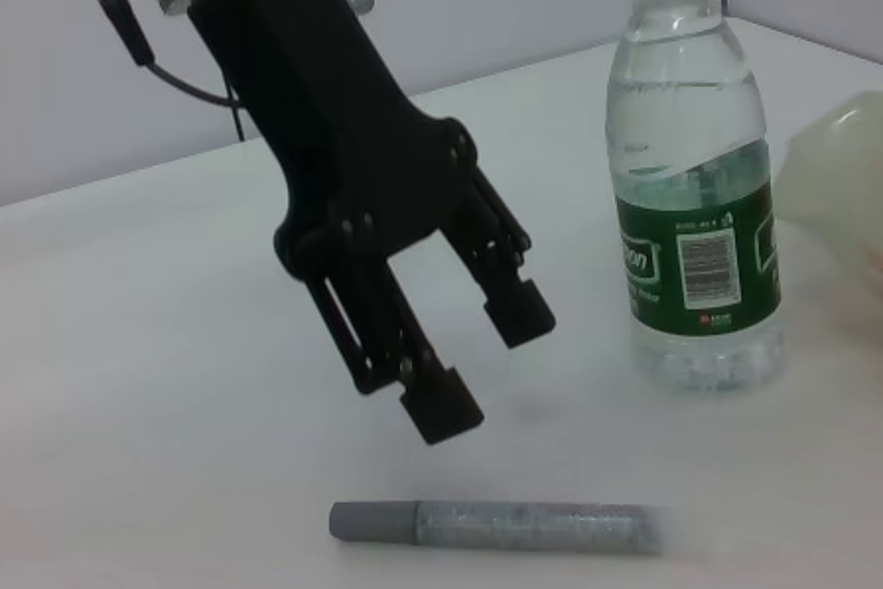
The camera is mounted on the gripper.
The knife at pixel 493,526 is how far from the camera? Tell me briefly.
In camera coordinates, the knife at pixel 493,526 has a depth of 40.0 cm.
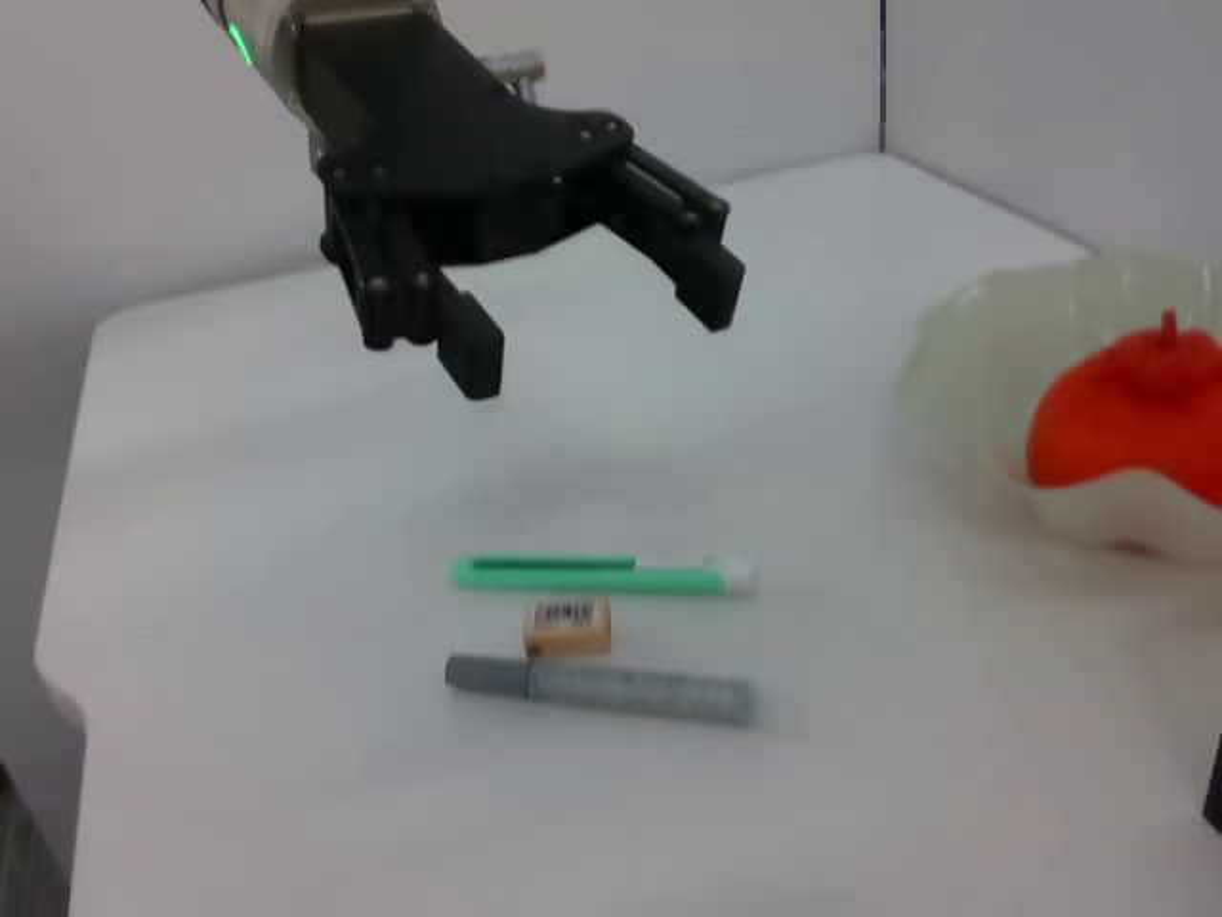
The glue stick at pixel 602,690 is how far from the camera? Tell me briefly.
In camera coordinates, the glue stick at pixel 602,690 has a depth of 40.3 cm.
